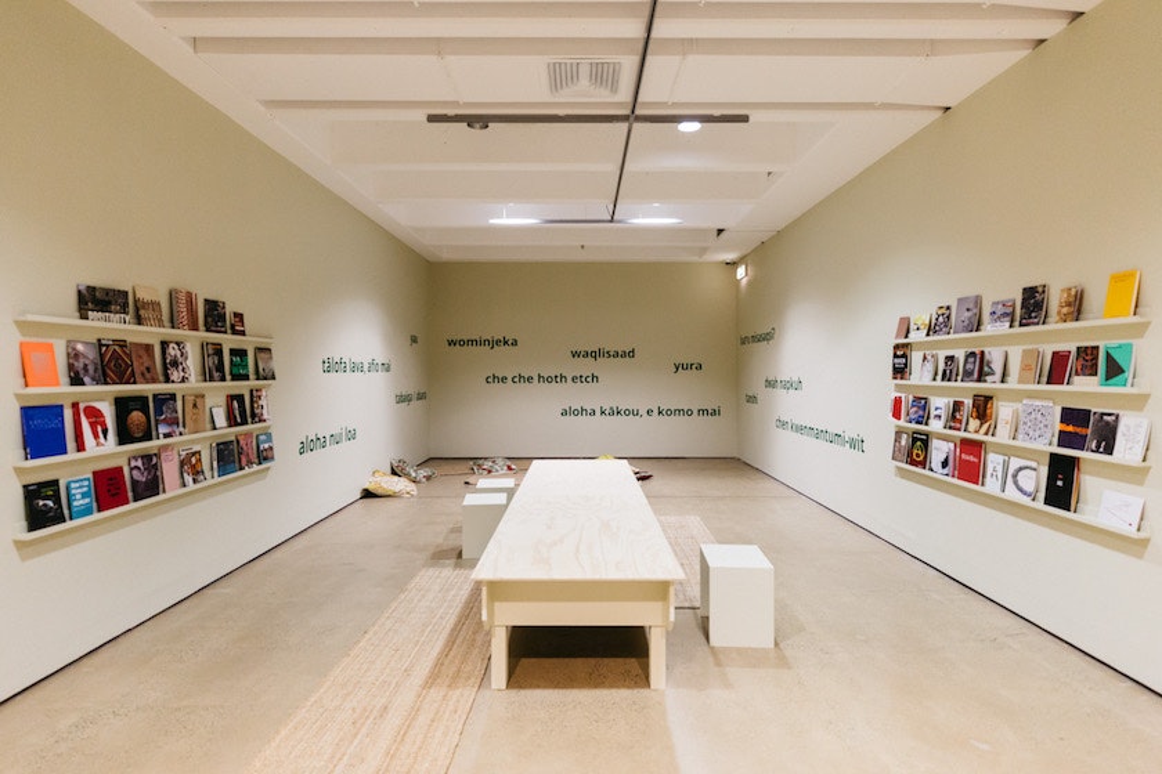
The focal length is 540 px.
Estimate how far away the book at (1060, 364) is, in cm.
275.8
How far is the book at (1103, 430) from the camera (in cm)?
253.1
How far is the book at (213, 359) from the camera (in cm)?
354.1
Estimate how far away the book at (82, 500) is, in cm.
260.0
